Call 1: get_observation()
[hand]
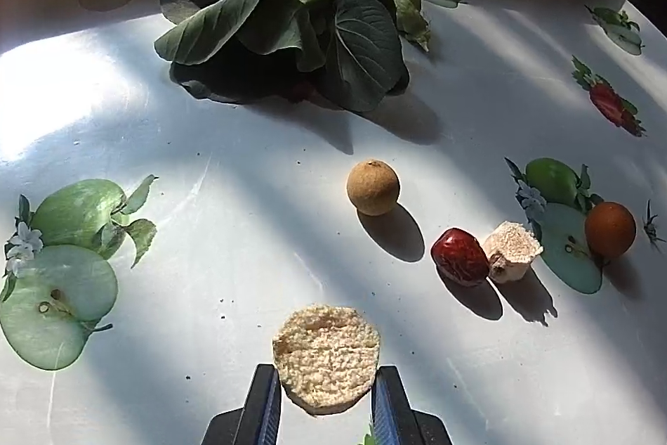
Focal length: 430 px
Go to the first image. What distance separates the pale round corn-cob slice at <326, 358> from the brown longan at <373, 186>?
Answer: approx 3.7 in
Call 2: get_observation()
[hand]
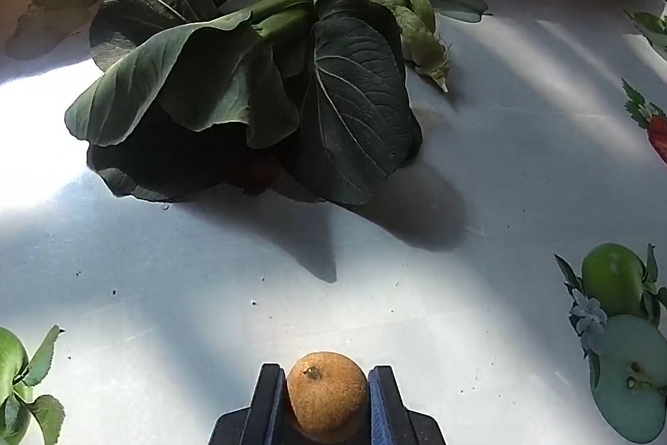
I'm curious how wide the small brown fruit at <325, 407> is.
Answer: Around 0.8 in, I'd say.
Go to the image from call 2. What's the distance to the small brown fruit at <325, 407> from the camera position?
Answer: It's 4.2 in away.
